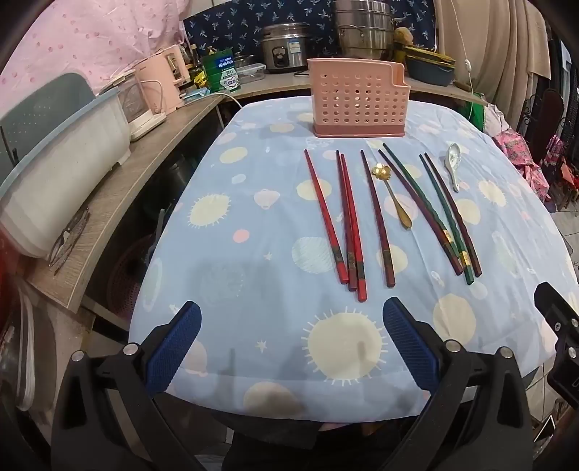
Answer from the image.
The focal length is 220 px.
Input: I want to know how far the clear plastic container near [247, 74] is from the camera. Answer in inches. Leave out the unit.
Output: 29.7
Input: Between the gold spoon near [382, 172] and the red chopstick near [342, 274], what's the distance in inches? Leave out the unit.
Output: 6.6
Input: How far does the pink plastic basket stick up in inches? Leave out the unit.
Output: 5.4
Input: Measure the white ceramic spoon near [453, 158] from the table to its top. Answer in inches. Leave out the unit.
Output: 0.7
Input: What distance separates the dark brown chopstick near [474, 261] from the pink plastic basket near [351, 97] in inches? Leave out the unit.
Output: 12.2
